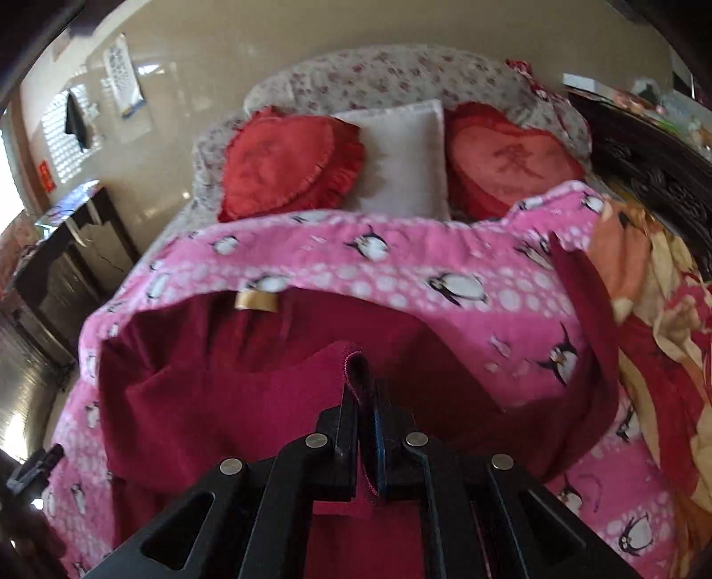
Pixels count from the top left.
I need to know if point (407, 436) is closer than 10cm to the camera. yes
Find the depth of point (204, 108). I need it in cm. 76.2cm
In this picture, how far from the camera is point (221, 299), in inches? 10.0in
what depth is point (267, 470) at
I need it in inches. 2.6in
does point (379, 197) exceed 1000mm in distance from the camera no
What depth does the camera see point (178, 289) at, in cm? 28.0cm
